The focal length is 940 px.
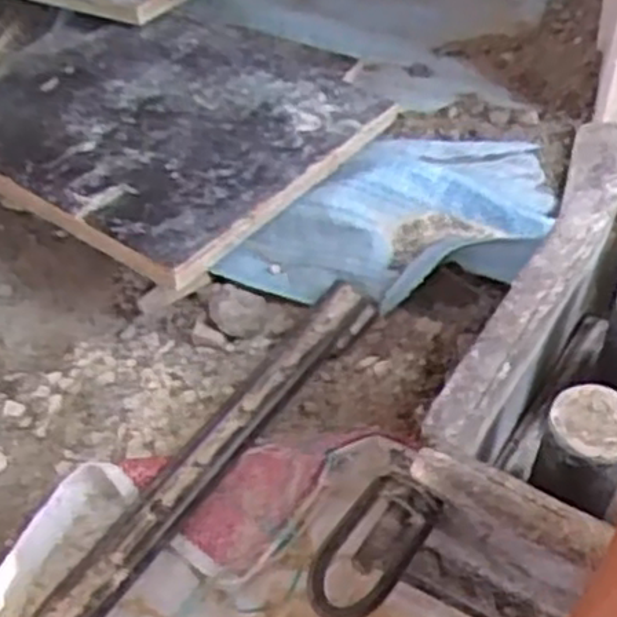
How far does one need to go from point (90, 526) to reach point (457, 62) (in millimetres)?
484

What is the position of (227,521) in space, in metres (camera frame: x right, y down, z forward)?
(-0.046, 0.121, 0.534)

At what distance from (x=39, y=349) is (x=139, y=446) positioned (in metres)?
0.114

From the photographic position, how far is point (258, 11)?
2.675ft

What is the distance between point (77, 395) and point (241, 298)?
12.2 cm

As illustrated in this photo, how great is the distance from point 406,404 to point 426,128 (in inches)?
10.10

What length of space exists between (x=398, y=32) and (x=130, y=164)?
0.965 ft

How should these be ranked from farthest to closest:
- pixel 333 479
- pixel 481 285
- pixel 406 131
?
pixel 406 131 > pixel 481 285 > pixel 333 479

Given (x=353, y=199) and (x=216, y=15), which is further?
(x=216, y=15)

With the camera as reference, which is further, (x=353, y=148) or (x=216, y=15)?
(x=216, y=15)

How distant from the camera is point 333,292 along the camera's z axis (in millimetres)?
636

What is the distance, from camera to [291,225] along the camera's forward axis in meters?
0.670

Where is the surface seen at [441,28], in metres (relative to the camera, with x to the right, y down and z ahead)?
(0.115, -0.242, 0.825)

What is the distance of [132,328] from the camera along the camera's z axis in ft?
2.114

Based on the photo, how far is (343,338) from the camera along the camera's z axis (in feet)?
2.020

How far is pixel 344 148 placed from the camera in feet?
2.237

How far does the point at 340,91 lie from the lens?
72.1cm

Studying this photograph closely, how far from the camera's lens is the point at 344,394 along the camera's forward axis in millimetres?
601

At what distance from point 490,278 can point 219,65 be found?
10.81 inches

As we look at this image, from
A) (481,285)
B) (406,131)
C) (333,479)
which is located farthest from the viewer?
(406,131)

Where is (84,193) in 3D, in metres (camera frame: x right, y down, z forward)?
(-0.144, -0.074, 0.629)

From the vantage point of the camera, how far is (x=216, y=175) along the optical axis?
0.646 metres

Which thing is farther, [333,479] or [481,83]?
[481,83]
